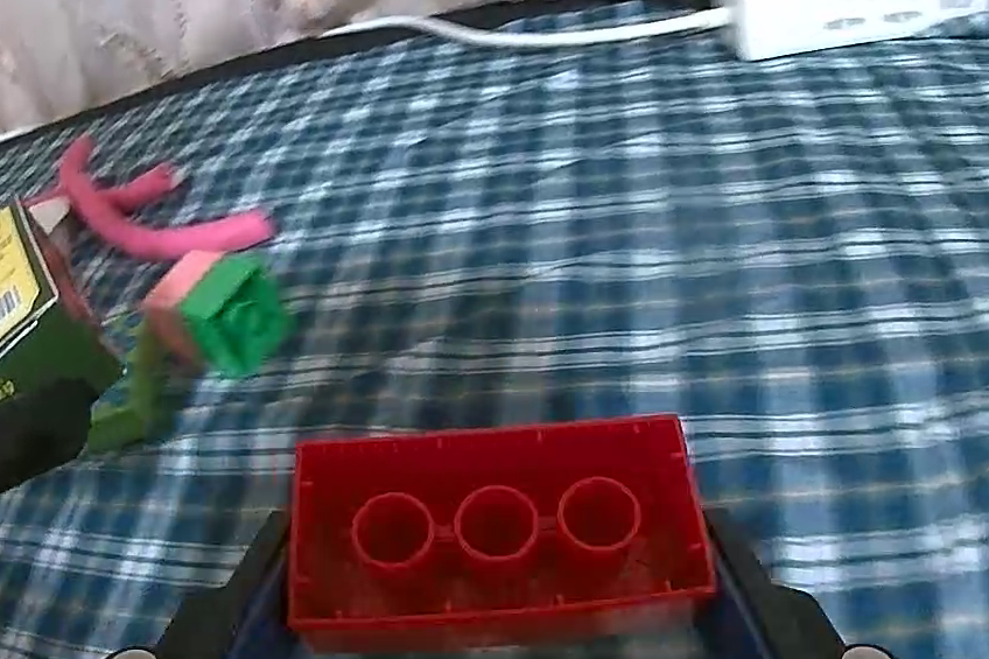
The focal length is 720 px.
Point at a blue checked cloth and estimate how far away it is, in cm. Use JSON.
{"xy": [911, 286], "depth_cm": 21.1}
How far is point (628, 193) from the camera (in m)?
0.278
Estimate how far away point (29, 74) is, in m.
0.514
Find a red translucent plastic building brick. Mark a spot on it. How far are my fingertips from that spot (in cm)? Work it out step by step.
Where the fingertips would meet: pixel (511, 533), depth ≈ 12.9 cm
Red translucent plastic building brick: pixel (523, 533), depth ≈ 10.8 cm
Forward = object depth − fingertip depth = 10.8 − 12.9 = -2.1 cm
Right of the fingertips ≈ 0.2 cm
Down from the fingertips ≈ -0.6 cm
Distance = √(forward² + right² + down²) = √((-2.1)² + 0.2² + (-0.6)²) = 2.2 cm
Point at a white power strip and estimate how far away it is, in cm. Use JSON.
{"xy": [781, 12], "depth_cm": 33.0}
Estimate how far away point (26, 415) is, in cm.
12.6
